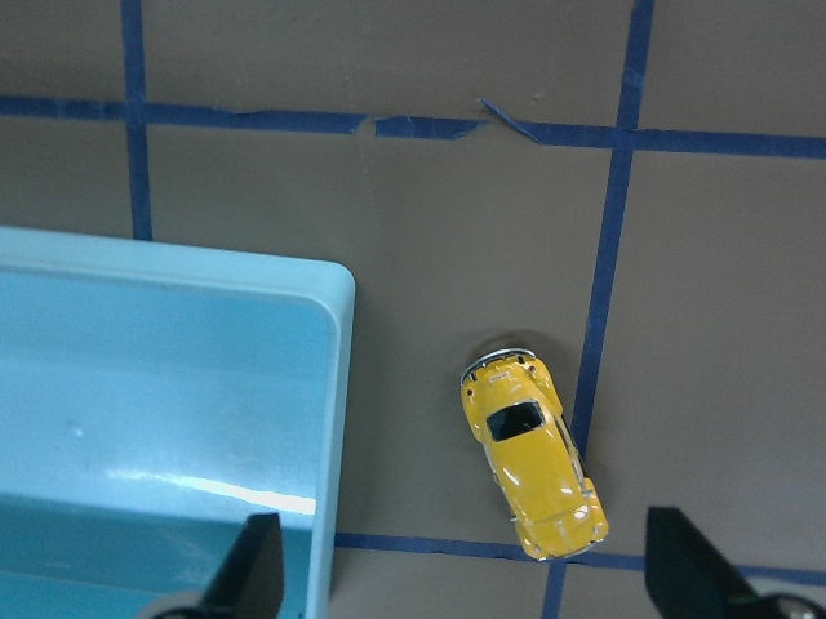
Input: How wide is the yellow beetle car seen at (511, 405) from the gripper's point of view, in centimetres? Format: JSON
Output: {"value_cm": 4.1}
